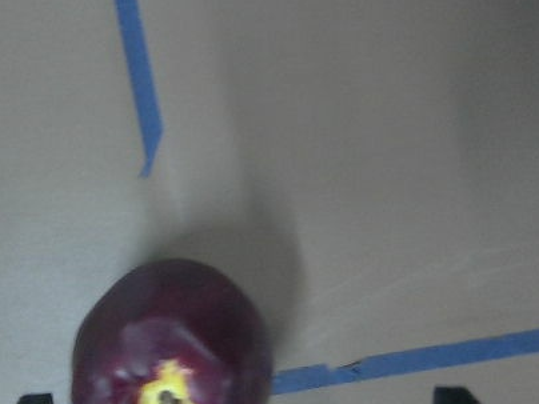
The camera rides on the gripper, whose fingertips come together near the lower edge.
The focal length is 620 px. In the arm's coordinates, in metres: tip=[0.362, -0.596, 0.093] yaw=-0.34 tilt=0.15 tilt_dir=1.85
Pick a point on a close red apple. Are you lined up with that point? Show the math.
Close red apple: at (171, 356)
Going straight down, the gripper lands at: (242, 354)
Error right in the picture ≈ -0.022 m
Error up in the picture ≈ 0.001 m
Picture right, in the arm's axes = (cos(yaw), sin(yaw)) = (cos(-0.34), sin(-0.34)) = (0.943, -0.333)
Picture up, in the arm's axes = (-sin(yaw), cos(yaw)) = (0.333, 0.943)
Move = error right · picture right + error up · picture up = -0.022 · (0.943, -0.333) + 0.001 · (0.333, 0.943) = (-0.020, 0.008) m
Target = tip + move = (0.362, -0.596) + (-0.020, 0.008) = (0.342, -0.588) m
Distance to move = √((-0.020)² + 0.008²) = 0.022 m
Lined up (within 0.02 m)? 0.022 ≥ 0.02, so no
